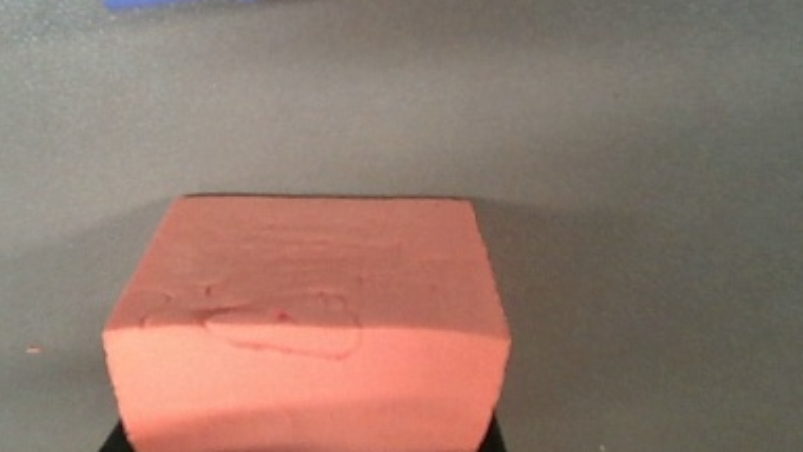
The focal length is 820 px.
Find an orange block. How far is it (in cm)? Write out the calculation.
Location: (309, 347)
Edges: (122, 418), (488, 421)
Span in pixels = sqrt((488 - 122)**2 + (421 - 418)**2) = 366 px
Actual span ~ 5.7 cm
Distance = focal length * actual span / span in pixels = 820 * 5.7 / 366 = 12.8 cm
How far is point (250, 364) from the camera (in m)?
0.123
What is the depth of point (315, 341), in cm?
12.2
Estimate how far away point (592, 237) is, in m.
0.182
